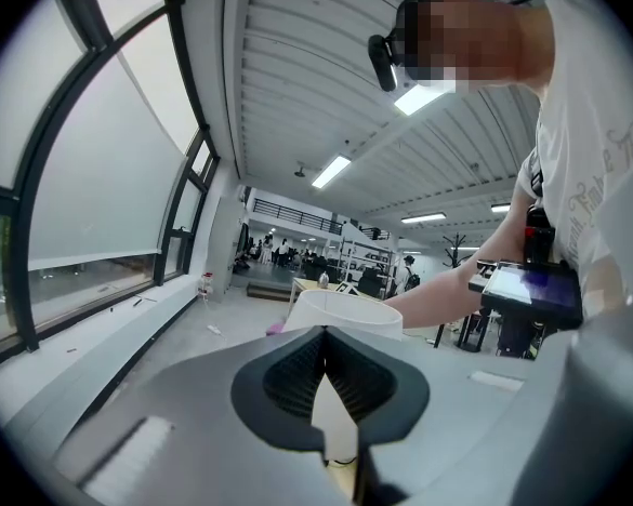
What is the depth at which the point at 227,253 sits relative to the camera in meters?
2.65

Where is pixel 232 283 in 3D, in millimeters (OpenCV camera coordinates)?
(-2087, 774, 3787)

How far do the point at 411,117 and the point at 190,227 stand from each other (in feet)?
11.22

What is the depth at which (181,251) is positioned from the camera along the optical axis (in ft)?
7.57

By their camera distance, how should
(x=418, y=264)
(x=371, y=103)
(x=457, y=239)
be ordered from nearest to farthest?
(x=371, y=103)
(x=457, y=239)
(x=418, y=264)

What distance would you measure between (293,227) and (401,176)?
317.1 cm

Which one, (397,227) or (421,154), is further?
(397,227)

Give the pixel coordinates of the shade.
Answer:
[343, 313]

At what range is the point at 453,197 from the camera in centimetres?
238.6

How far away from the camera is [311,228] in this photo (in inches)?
190.34

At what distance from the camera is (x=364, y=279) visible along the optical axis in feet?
8.35

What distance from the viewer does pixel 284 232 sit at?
4917mm

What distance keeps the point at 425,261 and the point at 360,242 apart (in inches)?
91.62

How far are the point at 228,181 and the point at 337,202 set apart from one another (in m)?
2.79

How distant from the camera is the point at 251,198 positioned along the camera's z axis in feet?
14.92

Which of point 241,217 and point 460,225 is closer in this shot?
point 241,217

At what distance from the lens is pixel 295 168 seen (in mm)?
3124

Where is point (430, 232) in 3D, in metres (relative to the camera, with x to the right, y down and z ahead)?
(3.362, -0.573, 4.213)
